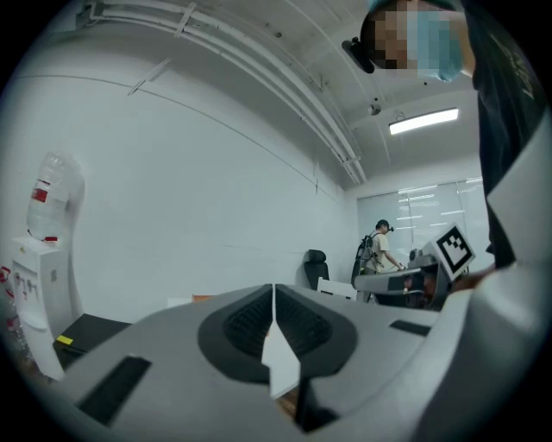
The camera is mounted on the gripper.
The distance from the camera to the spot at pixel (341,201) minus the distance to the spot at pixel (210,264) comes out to 1.81 m.
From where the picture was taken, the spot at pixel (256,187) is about 1.19 m away.
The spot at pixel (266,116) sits 1.40 m from the camera.
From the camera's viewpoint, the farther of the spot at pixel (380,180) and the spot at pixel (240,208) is the spot at pixel (380,180).
